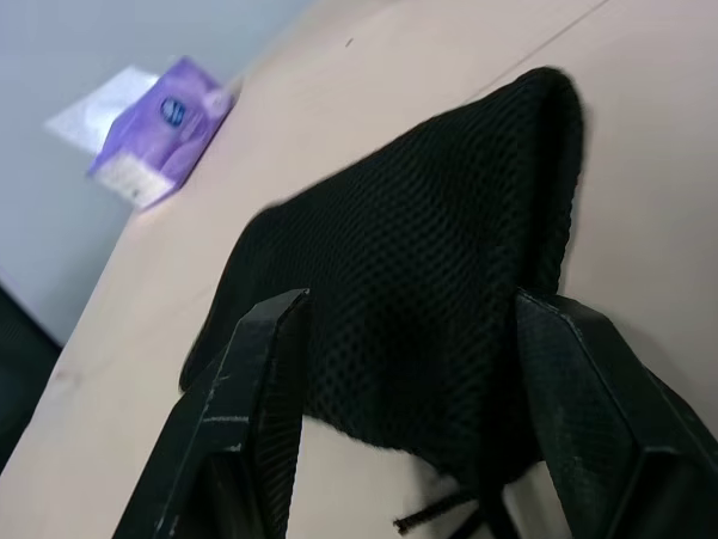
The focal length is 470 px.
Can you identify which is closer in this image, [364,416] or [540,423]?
[540,423]

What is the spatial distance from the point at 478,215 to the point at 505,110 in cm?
3.1

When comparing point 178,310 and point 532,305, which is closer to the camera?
point 532,305

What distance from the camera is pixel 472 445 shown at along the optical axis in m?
0.09

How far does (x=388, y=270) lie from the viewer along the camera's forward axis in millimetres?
124

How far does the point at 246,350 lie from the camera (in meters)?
0.07

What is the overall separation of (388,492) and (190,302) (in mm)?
200

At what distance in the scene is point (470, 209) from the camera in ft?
0.38

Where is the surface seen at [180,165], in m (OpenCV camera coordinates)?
(-0.161, -0.095, 0.429)

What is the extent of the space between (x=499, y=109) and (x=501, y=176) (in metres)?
0.02

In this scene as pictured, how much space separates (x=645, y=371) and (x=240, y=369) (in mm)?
57

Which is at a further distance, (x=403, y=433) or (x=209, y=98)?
(x=209, y=98)

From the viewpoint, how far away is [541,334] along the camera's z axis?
0.08 meters

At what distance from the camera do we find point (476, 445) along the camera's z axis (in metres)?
0.09

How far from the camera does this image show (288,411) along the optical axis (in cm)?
7.6

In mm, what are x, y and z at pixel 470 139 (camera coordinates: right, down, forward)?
(30, -35, 126)

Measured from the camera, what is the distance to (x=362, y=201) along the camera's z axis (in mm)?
149
